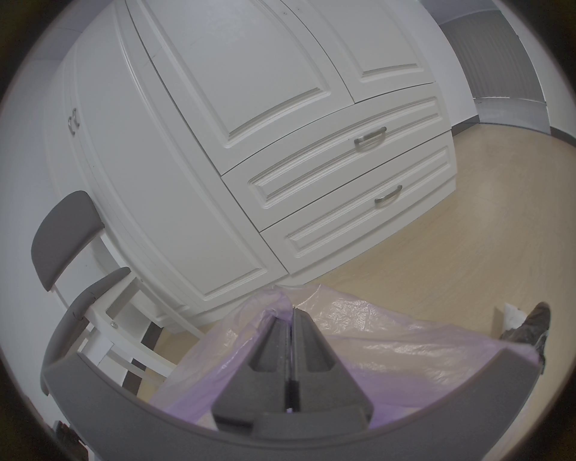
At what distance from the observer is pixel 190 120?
0.293 m

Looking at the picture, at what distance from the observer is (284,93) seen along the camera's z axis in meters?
0.295

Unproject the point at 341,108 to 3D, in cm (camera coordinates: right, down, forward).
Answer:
(13.6, -30.8, 31.8)

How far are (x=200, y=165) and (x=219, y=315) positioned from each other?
58.6 centimetres

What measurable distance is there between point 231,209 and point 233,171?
0.327ft

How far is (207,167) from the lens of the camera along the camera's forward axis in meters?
0.348

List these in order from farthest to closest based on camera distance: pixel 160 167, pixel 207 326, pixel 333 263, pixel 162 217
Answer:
pixel 207 326
pixel 333 263
pixel 162 217
pixel 160 167

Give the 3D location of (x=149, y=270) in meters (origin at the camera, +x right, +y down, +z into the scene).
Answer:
(-0.520, 0.147, 0.453)

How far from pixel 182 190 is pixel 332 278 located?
535 millimetres

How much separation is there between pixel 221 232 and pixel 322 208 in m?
0.294

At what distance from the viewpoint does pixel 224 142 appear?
32.8 centimetres

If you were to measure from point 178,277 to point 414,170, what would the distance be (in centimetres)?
88.9

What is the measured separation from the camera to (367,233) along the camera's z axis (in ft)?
1.588

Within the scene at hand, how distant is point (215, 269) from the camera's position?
476 millimetres

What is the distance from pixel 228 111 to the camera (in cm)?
29.9

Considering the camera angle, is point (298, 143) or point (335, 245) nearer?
point (298, 143)

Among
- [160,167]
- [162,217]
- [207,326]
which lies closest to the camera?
[160,167]

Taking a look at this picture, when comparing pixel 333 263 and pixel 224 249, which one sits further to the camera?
pixel 333 263

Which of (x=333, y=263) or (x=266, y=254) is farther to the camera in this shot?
(x=333, y=263)

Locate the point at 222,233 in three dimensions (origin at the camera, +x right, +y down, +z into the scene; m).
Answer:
(-0.188, 0.007, 0.426)

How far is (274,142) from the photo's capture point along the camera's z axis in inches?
13.45

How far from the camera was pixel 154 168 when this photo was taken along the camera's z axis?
325mm

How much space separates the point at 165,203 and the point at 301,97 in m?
0.460
